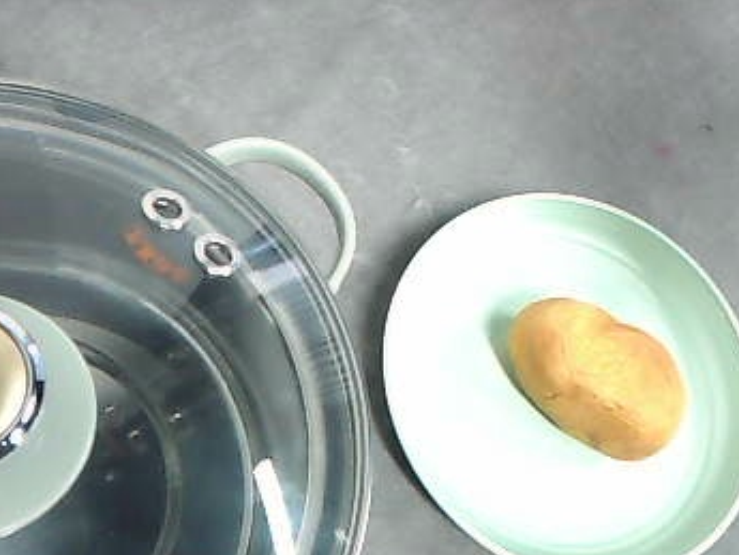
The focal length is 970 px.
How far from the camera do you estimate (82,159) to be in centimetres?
33.5

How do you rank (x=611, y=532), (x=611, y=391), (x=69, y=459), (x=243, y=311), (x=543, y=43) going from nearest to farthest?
(x=69, y=459), (x=243, y=311), (x=611, y=391), (x=611, y=532), (x=543, y=43)

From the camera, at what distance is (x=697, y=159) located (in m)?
0.596

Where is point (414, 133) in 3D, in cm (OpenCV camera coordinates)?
(2.5, -7.9, 55.0)

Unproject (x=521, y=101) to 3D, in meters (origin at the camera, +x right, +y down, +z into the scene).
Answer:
(0.088, -0.101, 0.579)

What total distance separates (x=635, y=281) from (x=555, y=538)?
158 millimetres

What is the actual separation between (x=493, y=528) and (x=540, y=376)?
78 mm

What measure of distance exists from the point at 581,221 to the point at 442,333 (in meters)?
0.105

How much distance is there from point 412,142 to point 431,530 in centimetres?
21.5

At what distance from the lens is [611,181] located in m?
0.574

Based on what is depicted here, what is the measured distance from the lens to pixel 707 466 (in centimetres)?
50.9

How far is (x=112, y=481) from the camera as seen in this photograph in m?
0.390

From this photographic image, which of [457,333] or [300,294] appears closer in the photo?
[300,294]

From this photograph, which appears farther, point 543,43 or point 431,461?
point 543,43

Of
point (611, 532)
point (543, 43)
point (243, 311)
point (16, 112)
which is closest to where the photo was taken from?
point (16, 112)

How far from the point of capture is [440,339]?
505mm

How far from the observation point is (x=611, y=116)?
0.592 meters

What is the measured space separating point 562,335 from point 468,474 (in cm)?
8.4

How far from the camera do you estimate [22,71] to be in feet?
1.641

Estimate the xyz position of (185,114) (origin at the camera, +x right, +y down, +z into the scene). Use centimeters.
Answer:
(-9.6, -8.4, 51.6)

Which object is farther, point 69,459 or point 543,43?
point 543,43

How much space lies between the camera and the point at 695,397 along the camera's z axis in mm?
527

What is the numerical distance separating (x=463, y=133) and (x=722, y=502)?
24.3 centimetres
